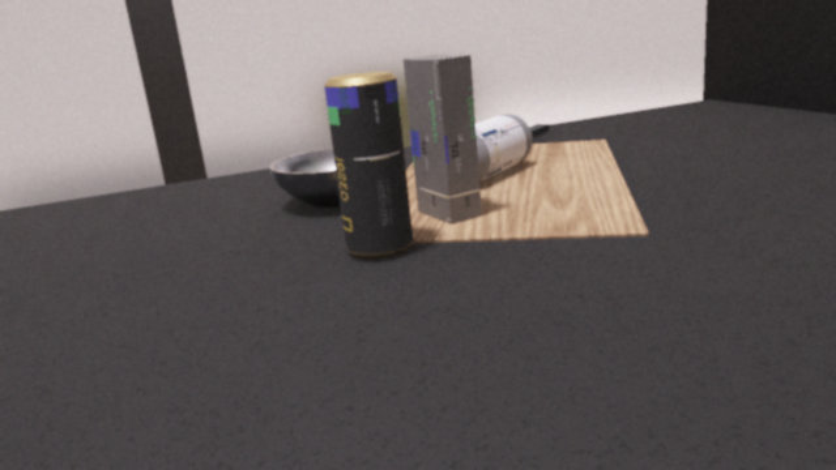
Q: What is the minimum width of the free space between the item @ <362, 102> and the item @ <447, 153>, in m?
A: 0.047 m
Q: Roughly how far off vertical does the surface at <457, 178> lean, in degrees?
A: 0 degrees
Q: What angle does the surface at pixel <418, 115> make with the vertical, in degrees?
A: 0 degrees
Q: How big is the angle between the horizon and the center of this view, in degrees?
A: 18 degrees
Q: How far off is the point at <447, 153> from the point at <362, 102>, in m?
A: 0.108 m
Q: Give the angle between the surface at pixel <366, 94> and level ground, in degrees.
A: 90 degrees
